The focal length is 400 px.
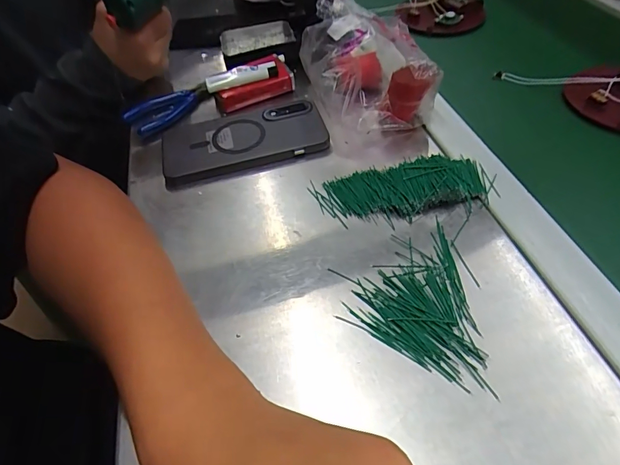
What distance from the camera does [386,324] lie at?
0.274 metres

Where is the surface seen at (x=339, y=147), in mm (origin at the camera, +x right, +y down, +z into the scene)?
(30, -86, 410)

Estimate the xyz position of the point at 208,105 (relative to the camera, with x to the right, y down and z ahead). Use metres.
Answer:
(-0.124, -0.155, 0.493)

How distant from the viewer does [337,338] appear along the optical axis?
0.274 m

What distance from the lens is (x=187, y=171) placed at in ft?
1.249

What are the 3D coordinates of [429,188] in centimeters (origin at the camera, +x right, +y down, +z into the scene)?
(10.1, -3.7, 34.1)

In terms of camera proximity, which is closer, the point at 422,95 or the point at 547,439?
the point at 547,439

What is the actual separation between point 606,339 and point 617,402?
0.038 m

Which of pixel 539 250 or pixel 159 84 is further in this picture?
pixel 159 84

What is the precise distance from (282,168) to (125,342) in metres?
0.236

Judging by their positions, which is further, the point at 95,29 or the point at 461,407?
the point at 95,29

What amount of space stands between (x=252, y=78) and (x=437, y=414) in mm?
375

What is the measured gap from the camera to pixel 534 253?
1.000 ft

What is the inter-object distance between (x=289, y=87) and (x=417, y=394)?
0.360 metres

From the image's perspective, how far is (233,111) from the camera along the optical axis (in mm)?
456

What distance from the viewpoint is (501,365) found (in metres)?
0.251

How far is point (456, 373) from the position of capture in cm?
25.1

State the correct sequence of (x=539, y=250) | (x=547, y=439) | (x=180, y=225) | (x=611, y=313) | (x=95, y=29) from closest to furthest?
(x=547, y=439) < (x=611, y=313) < (x=539, y=250) < (x=180, y=225) < (x=95, y=29)

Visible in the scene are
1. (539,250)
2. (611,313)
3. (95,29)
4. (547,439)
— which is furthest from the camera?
(95,29)

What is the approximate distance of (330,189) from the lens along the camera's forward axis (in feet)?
1.188

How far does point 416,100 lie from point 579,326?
0.242 metres

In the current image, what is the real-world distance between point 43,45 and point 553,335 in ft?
2.231

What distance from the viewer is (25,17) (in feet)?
1.751
